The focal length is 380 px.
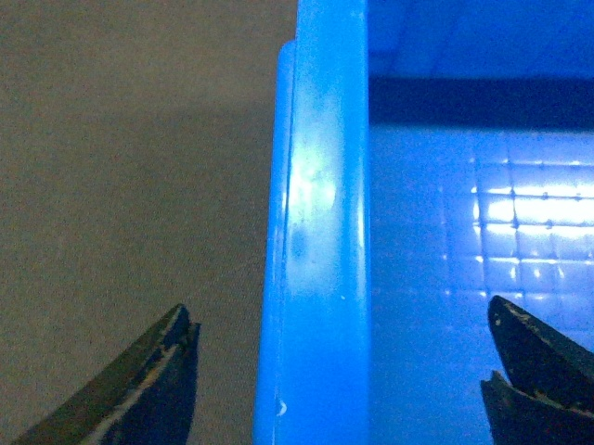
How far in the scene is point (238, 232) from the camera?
0.24m

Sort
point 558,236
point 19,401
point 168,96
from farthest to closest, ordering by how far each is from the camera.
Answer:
point 168,96 > point 558,236 > point 19,401

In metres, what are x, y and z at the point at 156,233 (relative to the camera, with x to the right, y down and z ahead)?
(-0.095, 0.001, 0.240)

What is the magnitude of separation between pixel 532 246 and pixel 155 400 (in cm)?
23.7

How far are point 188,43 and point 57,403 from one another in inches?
10.24

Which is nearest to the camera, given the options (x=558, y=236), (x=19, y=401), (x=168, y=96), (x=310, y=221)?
(x=310, y=221)

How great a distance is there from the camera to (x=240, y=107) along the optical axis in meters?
0.27

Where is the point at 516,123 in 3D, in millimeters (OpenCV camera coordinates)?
(141, -73, 251)

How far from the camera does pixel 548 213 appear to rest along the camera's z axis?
0.24 m

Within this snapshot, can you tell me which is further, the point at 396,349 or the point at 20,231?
the point at 20,231

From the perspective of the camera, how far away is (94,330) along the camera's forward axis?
0.731 ft

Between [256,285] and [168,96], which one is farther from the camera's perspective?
[168,96]

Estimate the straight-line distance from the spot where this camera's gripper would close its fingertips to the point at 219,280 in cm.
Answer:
14.4

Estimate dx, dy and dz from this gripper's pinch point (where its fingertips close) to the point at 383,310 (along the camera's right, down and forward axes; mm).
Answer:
(37, 24, 123)

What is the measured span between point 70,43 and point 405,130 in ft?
0.86

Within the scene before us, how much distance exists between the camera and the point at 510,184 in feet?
0.80

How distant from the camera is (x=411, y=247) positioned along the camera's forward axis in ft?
0.77

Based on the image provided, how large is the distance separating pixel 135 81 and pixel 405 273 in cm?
23.7

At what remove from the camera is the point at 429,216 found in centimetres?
23.9

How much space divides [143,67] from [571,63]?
302 mm

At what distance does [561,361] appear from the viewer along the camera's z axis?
0.08 m

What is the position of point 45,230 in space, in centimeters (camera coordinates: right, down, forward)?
(-16.8, -0.1, 24.1)

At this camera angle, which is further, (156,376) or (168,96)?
(168,96)

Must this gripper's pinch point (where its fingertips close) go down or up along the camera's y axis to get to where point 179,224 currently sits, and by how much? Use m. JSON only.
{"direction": "up", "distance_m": 0.027}

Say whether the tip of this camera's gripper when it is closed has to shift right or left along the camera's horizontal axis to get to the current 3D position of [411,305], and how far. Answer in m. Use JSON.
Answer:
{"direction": "right", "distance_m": 0.054}

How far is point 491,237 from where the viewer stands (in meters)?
0.23

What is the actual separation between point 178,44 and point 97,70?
63mm
